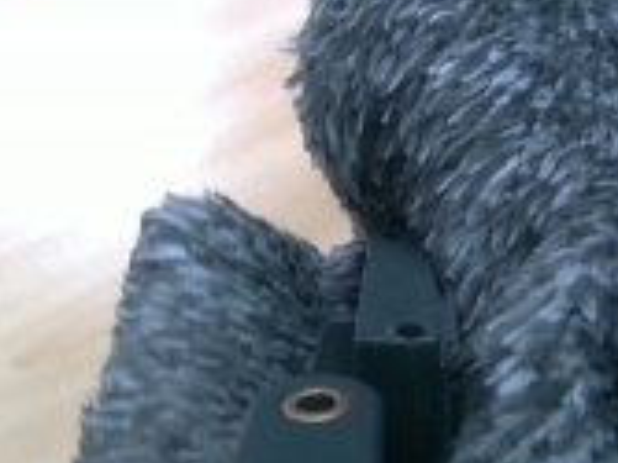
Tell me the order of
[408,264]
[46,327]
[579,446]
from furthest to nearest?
[46,327] → [408,264] → [579,446]

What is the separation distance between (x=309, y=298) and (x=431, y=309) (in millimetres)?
44

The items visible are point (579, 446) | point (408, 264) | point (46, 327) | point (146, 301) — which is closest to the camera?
point (579, 446)

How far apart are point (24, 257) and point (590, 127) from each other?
26.1 centimetres

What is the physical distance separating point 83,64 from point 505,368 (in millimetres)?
345

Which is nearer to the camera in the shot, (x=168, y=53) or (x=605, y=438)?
(x=605, y=438)

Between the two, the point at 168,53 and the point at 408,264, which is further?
the point at 168,53

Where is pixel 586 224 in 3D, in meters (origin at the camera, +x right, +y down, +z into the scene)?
(0.031, -0.001, 0.087)

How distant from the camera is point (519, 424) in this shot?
0.08 m

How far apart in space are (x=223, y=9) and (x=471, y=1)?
33.3 centimetres

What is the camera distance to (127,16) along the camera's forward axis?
0.42 m

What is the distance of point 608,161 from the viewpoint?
0.302 feet

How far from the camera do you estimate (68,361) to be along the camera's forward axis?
0.28 metres

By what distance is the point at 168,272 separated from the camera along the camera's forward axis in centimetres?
12.3

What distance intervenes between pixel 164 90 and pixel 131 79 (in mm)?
17

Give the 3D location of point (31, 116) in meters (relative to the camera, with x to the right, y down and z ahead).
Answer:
(-0.114, -0.047, 0.370)

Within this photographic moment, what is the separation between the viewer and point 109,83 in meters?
0.38

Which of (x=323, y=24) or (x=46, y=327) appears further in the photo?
(x=46, y=327)

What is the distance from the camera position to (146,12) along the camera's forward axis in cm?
41.9

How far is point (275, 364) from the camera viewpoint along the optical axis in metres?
0.12

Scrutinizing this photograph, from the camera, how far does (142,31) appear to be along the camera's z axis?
40.8cm

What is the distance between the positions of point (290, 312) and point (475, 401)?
0.157 feet

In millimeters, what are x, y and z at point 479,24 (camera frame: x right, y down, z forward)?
(21, -26, 101)
